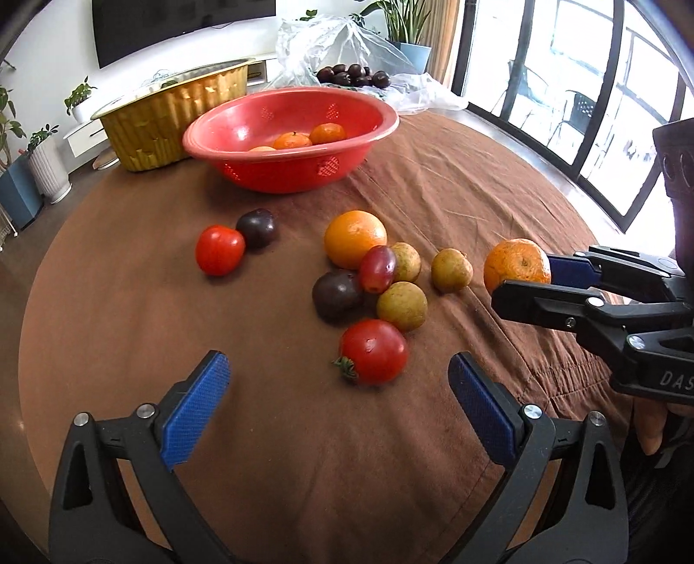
### How wide is the red tomato, for grasping purposes? (in cm) Format: JSON
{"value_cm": 2.8}

### Which of these is closer to the viewer: the red basket or the red tomato? Format: JSON
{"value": "red tomato"}

### Between the red basket seen at (x=289, y=138) and the red tomato seen at (x=374, y=350), how far is it? (in cm) Format: JSON
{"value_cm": 19.9}

### From the camera, how far is the red grape? (in cm) Format: JSON
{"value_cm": 13.3}

### Compute the depth of the gold foil tub in camera coordinates. (in cm) Format: JSON
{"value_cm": 20.7}

